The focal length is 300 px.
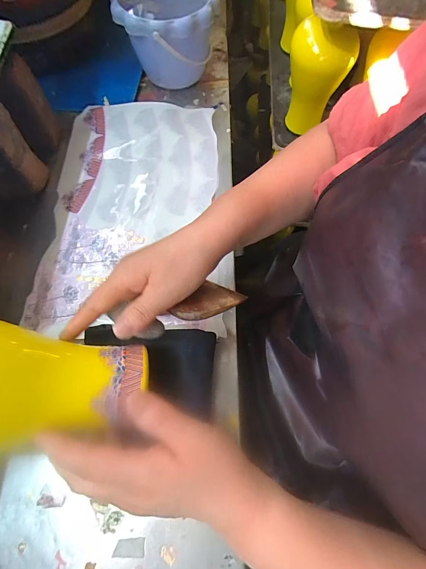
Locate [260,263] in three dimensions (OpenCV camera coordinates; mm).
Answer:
(71, -31, 430)

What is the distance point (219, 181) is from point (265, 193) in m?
0.179

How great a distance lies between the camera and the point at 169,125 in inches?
19.25

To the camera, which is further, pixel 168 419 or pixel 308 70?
pixel 308 70

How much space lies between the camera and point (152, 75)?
0.514 metres

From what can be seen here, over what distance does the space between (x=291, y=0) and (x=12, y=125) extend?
0.669 m

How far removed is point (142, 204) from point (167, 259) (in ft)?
0.701

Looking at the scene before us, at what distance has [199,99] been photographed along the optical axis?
0.522 meters

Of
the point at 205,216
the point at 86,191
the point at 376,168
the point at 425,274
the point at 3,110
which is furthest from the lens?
the point at 86,191

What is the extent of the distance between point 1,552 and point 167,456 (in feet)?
0.768

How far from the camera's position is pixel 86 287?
0.392 m

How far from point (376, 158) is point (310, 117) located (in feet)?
1.350

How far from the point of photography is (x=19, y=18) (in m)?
0.442

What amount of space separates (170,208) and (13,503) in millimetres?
373

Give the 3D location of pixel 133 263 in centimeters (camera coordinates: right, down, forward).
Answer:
(-6.6, -1.8, 25.7)

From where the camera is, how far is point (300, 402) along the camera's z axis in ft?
1.055

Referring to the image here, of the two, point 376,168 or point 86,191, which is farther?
point 86,191

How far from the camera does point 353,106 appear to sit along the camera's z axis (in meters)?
0.274

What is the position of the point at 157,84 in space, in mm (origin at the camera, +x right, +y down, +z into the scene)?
(-97, -354, 534)

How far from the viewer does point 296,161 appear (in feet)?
1.016

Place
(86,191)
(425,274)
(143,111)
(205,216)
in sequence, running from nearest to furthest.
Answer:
(425,274), (205,216), (86,191), (143,111)

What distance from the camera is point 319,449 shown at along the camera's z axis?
0.296 meters

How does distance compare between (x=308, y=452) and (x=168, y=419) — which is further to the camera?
(x=308, y=452)
